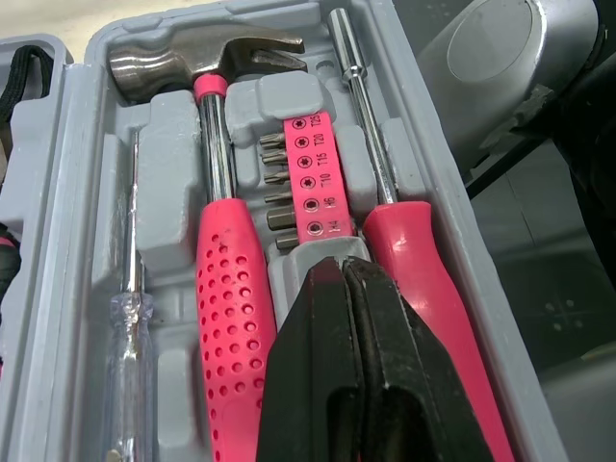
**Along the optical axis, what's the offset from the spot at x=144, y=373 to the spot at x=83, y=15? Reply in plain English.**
The spot at x=83, y=15 sits deeper in the scene than the spot at x=144, y=373, by 0.073 metres.

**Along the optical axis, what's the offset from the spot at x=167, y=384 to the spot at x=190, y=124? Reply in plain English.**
The spot at x=190, y=124 sits deeper in the scene than the spot at x=167, y=384, by 0.027 metres.

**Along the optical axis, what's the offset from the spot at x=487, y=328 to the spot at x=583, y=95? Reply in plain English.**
The spot at x=583, y=95 sits deeper in the scene than the spot at x=487, y=328, by 0.131 metres.

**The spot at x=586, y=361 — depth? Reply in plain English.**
In camera coordinates, the spot at x=586, y=361 has a depth of 0.215 metres.

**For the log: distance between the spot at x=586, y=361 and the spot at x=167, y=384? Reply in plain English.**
The distance from the spot at x=586, y=361 to the spot at x=167, y=384 is 0.231 metres.

